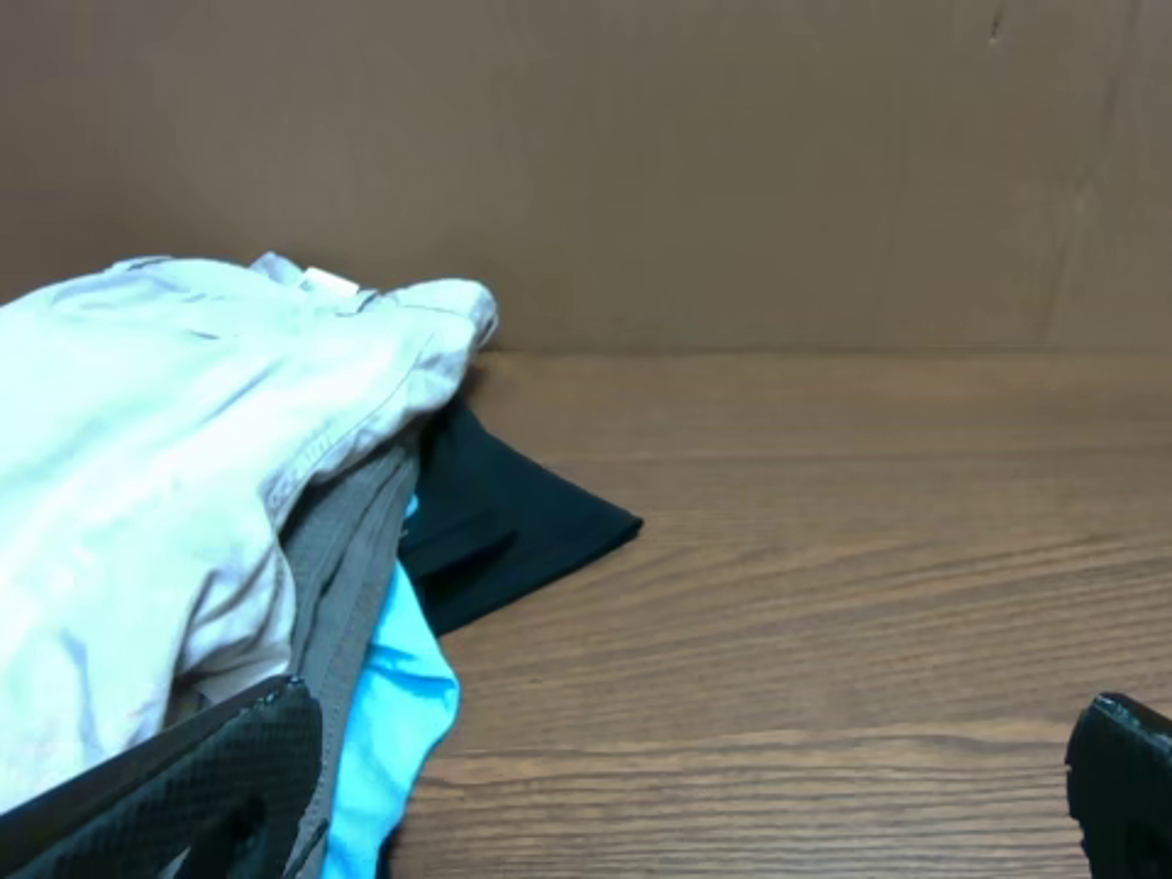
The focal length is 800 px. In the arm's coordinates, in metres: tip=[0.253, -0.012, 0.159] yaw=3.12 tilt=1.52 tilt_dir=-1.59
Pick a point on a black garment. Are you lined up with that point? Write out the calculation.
Black garment: at (506, 528)
Where the gripper would land, going straight down: below the image
Offset right in the image ~ -0.090 m
Offset up in the image ~ 0.261 m
Image right, in the arm's axes = (cos(yaw), sin(yaw)) = (cos(3.12), sin(3.12)) = (-1.000, 0.022)
Image up, in the arm's axes = (-sin(yaw), cos(yaw)) = (-0.022, -1.000)
Move = offset right * image right + offset up * image up = -0.090 * (-1.000, 0.022) + 0.261 * (-0.022, -1.000) = (0.084, -0.263) m
New position = tip + move = (0.253, -0.012) + (0.084, -0.263) = (0.337, -0.275) m
Length of the move = sqrt(0.084**2 + (-0.263)**2) = 0.276 m
Lined up (within 0.02 m)? 0.276 >= 0.02, so no
